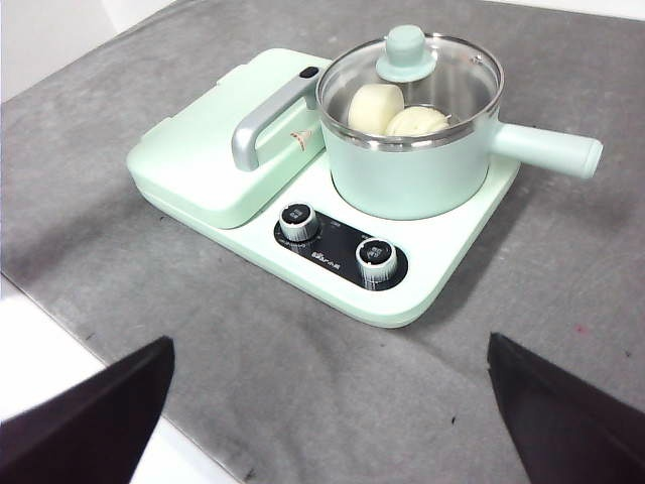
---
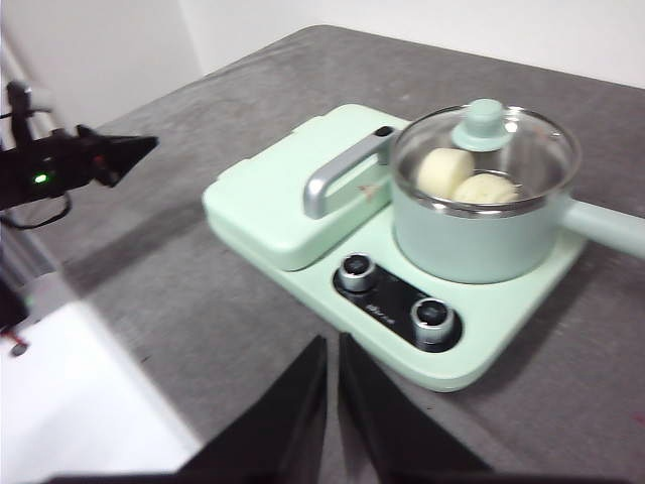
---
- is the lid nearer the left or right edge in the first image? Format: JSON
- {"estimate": "right"}
